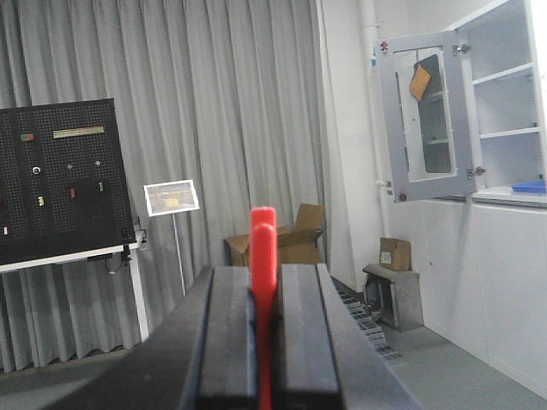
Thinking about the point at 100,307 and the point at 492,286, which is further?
the point at 100,307

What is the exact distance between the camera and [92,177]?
7.286 ft

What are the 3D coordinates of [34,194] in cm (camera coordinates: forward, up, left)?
(216.5, 5.5, 121.8)

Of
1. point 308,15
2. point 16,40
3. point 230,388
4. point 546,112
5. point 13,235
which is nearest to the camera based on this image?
point 230,388

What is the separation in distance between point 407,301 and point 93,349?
2.125 m

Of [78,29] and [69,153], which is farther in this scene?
[78,29]

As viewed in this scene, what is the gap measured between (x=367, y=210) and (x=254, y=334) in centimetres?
323.2

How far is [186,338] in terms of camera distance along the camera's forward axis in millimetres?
80

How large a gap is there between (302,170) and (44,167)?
173.0cm

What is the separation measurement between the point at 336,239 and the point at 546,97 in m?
2.223

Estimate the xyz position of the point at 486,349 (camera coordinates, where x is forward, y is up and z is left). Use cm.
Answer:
(229.3, -74.8, -110.1)

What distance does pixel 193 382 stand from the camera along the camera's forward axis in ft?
0.227

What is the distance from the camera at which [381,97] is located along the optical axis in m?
2.099

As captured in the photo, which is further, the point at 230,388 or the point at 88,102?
the point at 88,102

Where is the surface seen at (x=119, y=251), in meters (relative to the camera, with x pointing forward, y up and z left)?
(2.256, -0.249, 0.814)

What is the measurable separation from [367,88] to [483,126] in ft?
3.700

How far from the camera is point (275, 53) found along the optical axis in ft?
10.161

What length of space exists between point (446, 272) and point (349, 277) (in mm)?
912

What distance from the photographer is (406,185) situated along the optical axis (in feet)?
7.037

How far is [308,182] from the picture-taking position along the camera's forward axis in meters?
3.212

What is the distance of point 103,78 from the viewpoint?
9.402ft

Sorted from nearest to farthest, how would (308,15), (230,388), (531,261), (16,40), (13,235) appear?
(230,388) < (531,261) < (13,235) < (16,40) < (308,15)

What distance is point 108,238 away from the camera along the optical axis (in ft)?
7.425
